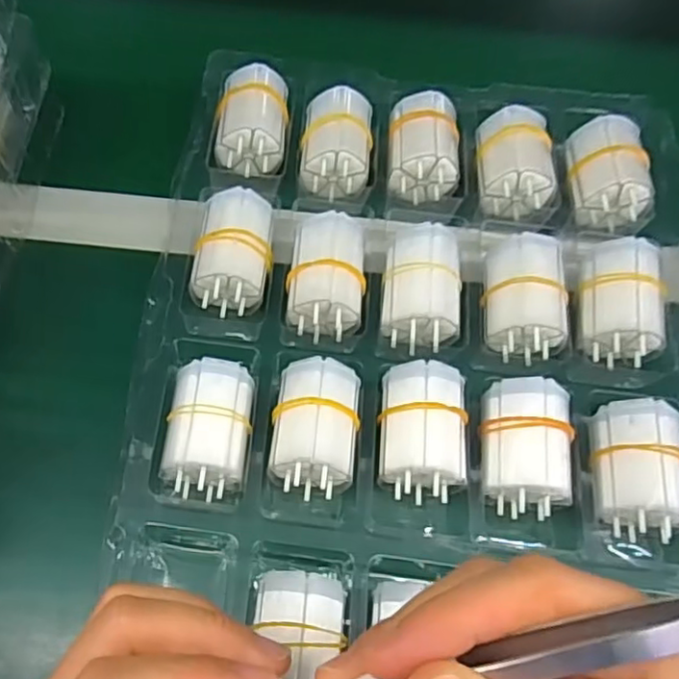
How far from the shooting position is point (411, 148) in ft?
1.299

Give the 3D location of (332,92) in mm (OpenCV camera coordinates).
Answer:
(-10, -144, 418)

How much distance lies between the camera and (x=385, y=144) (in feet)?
1.355

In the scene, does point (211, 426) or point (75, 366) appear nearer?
point (211, 426)

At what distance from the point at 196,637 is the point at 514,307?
250 mm

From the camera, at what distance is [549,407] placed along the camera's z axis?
0.318 metres

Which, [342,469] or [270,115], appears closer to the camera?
[342,469]

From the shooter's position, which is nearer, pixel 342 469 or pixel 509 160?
pixel 342 469

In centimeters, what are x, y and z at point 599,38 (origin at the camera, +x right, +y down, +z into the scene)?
(49.3, -57.8, 151.2)

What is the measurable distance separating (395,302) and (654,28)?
4.289ft

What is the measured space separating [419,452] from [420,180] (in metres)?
0.171

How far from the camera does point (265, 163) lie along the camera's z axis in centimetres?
39.5

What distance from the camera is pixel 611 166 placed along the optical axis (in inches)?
15.96

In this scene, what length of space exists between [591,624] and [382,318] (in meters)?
0.222

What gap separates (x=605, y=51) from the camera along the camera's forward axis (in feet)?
4.890

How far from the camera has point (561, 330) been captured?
348mm

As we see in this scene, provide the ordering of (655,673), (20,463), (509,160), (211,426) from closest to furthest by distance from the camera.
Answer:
(655,673)
(211,426)
(20,463)
(509,160)

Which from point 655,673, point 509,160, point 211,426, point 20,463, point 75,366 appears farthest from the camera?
point 509,160

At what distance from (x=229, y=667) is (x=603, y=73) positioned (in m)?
1.551

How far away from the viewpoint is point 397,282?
0.352 meters

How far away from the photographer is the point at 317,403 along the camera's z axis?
297 mm

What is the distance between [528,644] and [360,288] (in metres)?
0.224

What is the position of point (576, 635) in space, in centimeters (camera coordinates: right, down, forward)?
(5.0, 6.4, 13.8)
